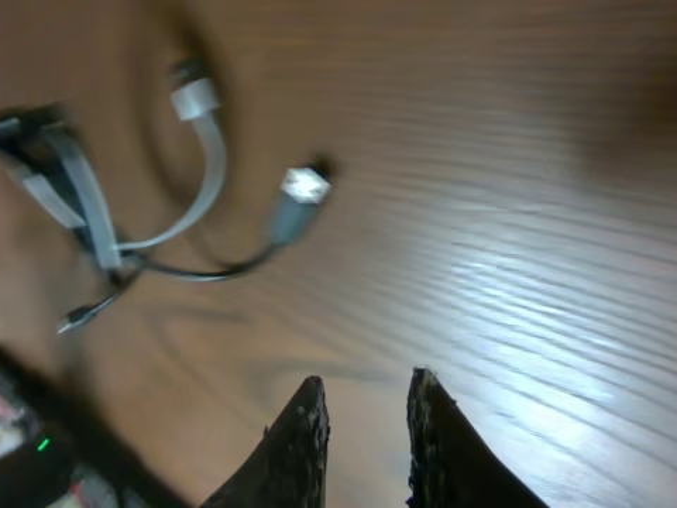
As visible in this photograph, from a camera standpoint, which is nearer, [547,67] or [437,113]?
[547,67]

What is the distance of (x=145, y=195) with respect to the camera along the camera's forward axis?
0.268 m

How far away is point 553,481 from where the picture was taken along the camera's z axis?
161 millimetres

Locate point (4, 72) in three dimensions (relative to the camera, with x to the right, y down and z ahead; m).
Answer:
(-0.238, -0.130, 0.333)

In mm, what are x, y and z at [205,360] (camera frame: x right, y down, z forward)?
(-81, 65, 282)

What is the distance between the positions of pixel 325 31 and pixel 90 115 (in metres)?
0.183

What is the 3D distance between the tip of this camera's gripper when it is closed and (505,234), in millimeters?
82

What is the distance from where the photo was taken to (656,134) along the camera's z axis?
0.373ft

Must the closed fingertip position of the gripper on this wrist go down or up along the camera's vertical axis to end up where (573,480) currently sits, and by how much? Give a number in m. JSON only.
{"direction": "down", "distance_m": 0.045}

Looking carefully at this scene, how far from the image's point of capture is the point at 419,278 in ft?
0.560

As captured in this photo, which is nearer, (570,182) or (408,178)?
(570,182)

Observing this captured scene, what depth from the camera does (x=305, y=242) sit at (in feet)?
0.660

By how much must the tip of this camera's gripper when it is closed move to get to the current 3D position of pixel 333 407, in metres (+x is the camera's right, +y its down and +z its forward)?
(-0.006, 0.040, 0.128)

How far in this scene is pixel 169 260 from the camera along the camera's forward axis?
27.3 centimetres

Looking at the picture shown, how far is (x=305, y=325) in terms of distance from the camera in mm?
217

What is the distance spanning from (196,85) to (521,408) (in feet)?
0.636

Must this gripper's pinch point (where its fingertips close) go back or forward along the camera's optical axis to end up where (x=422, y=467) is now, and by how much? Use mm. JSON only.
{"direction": "back", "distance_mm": 22}

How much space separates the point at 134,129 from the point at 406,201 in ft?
0.562

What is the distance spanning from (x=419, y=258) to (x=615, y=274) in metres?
0.064

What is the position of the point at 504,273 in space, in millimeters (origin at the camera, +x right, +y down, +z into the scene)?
(55, 6, 150)

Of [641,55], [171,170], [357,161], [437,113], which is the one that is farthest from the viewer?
[171,170]

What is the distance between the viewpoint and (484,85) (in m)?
0.136

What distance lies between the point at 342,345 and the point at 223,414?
12.4cm

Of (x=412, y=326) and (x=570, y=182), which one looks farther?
(x=412, y=326)

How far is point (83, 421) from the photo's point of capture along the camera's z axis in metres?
0.446

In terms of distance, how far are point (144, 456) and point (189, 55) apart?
0.328 meters

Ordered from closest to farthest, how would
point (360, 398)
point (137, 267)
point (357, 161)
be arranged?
point (357, 161), point (360, 398), point (137, 267)
